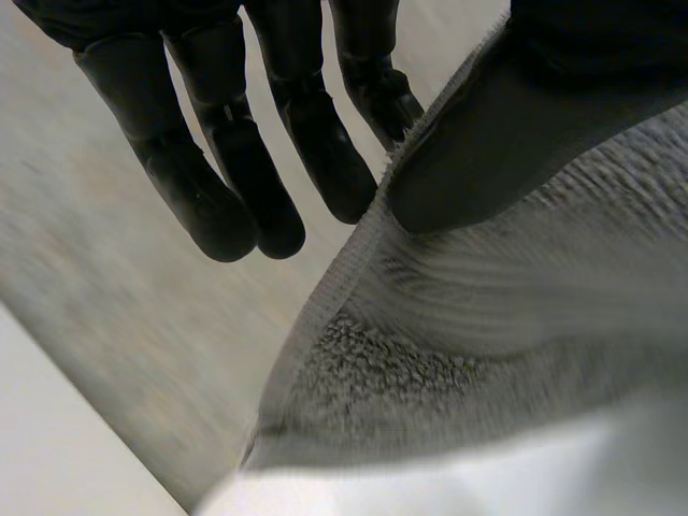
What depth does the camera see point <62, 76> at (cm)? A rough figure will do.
50 cm

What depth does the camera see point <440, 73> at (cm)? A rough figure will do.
58 cm

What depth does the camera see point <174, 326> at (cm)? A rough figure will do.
55 cm

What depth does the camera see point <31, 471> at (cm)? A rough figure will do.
41 cm

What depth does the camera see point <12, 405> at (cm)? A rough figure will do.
43 cm

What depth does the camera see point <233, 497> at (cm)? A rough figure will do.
50 cm

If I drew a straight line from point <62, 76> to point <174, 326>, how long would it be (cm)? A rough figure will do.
33 cm

